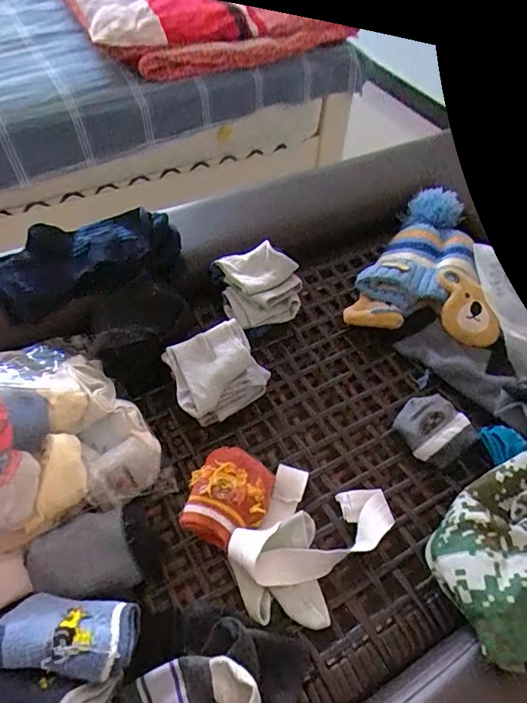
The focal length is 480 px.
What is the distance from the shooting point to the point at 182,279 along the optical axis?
644mm

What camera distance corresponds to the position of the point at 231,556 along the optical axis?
1.456 feet

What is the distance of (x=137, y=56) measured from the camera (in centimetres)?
111.0

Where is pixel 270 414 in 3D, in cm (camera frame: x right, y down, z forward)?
(0.9, 7.8, 58.8)

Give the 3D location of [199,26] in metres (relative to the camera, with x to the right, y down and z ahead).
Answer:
(-0.162, -0.818, 1.210)

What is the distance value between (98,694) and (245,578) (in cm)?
14.4

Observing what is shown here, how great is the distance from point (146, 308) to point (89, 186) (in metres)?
0.723

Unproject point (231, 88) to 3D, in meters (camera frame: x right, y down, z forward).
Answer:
(-0.082, -0.673, 1.228)

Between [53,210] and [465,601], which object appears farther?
[53,210]

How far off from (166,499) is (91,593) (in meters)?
0.120

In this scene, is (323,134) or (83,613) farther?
(323,134)

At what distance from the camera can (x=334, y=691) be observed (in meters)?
0.407

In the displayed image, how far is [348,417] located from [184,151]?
96.2cm

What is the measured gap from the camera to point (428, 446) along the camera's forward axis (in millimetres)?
529

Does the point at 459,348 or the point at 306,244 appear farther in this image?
the point at 306,244

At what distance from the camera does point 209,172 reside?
4.516ft

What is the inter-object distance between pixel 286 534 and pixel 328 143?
4.495ft

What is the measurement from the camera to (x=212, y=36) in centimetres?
125.8

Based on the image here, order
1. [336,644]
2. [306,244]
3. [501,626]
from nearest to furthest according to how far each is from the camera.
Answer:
[501,626]
[336,644]
[306,244]

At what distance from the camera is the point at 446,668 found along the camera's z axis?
0.386 metres

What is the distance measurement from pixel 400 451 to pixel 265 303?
0.243m

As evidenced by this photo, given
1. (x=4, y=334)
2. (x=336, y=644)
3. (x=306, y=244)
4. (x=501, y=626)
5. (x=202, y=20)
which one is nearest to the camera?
(x=501, y=626)

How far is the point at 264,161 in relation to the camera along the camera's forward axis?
4.712 ft
